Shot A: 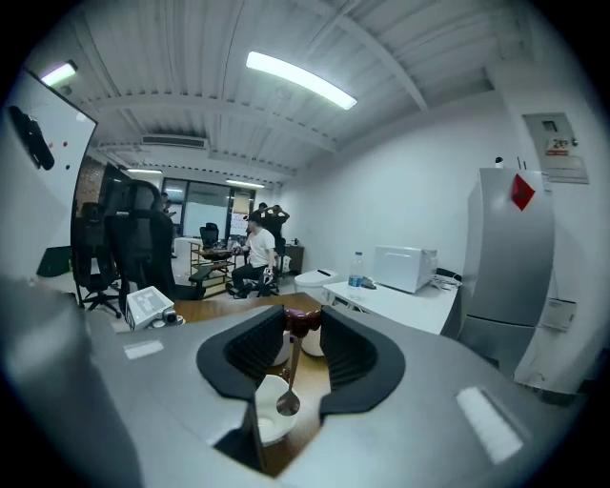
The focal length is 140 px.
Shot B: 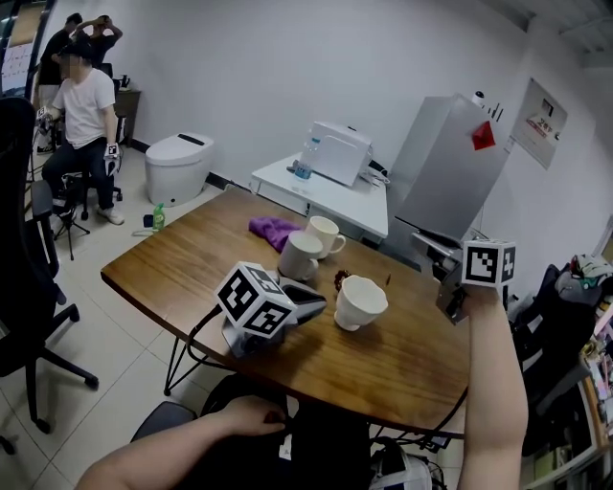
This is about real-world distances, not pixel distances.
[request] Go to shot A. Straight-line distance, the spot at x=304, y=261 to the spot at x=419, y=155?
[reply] 288 cm
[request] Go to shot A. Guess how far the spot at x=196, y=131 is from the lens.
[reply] 208 cm
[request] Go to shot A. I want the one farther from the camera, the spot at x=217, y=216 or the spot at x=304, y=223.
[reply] the spot at x=217, y=216
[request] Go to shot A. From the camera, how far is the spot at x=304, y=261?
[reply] 334 cm
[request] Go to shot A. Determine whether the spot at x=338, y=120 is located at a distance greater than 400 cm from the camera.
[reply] no
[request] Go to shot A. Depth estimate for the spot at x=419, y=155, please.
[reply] 126 cm
